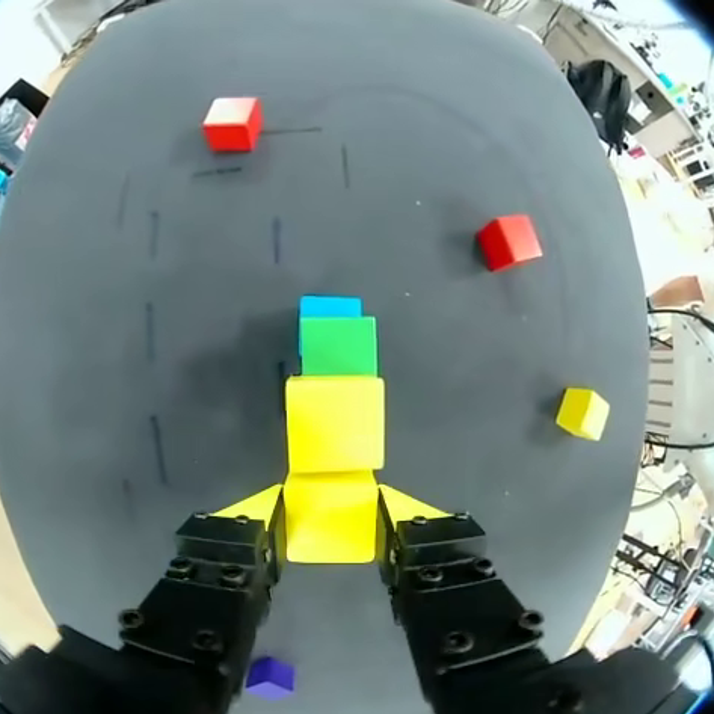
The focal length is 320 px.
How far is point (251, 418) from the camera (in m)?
0.18
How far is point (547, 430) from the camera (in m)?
0.20
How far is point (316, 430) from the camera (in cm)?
9.8
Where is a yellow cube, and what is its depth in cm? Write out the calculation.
Pixel: (334, 414)
Edge pixels: (287, 424), (384, 424)
Size in pixels = 384 − 287 = 97 px
Real size ≈ 3.0 cm
Depth = focal length × real size ÷ size in pixels = 320 × 3.0 ÷ 97 = 9.9 cm
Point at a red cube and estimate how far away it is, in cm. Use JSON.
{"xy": [507, 240], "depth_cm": 16.4}
